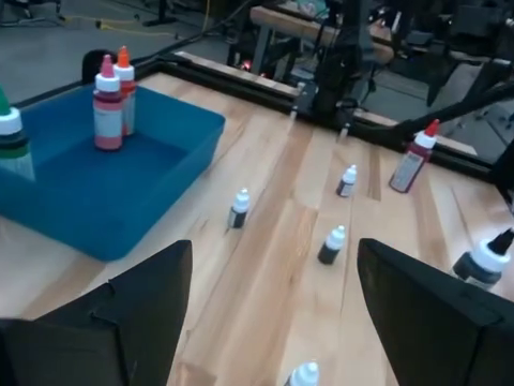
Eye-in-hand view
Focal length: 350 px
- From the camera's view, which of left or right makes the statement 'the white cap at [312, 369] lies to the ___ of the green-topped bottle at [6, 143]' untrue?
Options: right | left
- left
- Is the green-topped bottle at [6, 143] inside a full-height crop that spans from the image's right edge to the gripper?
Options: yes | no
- no
